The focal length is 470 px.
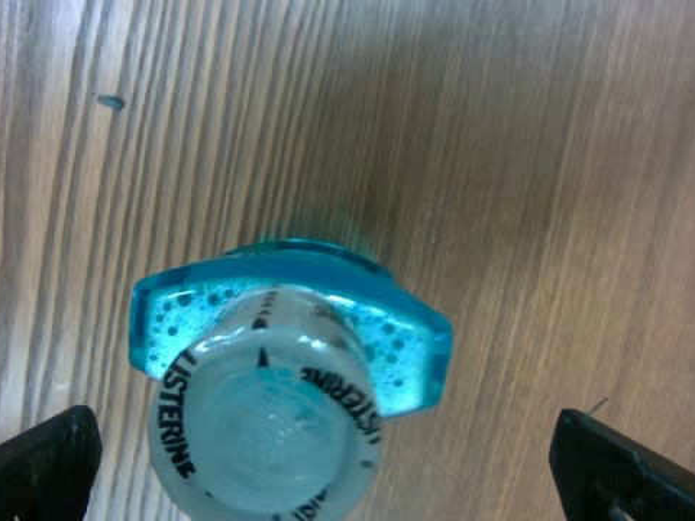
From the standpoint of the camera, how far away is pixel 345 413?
0.199 feet

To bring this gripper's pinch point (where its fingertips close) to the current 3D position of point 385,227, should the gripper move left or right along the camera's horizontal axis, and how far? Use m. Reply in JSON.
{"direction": "right", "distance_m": 0.023}

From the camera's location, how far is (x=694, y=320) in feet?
0.806

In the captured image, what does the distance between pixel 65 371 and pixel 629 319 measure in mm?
289

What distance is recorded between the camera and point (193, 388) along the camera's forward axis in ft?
0.195

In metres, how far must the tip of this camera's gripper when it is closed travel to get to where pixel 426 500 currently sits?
0.185

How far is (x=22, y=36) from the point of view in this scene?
0.710ft

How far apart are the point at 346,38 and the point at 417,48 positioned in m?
0.034

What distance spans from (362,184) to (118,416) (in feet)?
0.566

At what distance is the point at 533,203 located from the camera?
235mm

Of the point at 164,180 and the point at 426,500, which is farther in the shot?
the point at 426,500

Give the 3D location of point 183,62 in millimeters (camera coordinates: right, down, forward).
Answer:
(-79, -95, 221)

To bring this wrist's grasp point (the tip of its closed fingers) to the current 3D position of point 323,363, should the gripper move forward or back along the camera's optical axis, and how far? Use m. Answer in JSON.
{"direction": "back", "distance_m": 0.034}

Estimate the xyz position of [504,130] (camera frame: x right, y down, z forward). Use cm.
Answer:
(7.6, -6.3, 23.1)

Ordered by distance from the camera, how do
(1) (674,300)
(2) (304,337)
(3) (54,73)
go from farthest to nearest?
(1) (674,300) > (3) (54,73) > (2) (304,337)

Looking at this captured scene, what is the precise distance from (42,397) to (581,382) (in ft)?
0.912

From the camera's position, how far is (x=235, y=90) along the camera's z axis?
223 mm

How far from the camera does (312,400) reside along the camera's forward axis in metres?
0.060

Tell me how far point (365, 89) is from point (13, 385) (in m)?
0.233

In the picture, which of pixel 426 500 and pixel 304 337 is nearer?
pixel 304 337

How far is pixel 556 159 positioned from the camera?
234 millimetres

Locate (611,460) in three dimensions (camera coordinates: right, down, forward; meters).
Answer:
(0.043, 0.032, 0.077)

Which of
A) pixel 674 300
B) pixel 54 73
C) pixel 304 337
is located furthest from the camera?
pixel 674 300

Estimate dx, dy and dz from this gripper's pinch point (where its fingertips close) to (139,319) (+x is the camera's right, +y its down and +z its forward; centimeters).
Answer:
(-4.1, -2.2, 0.6)

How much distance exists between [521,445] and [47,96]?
296mm

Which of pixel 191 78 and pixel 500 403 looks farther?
pixel 500 403

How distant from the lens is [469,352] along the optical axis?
0.242 meters
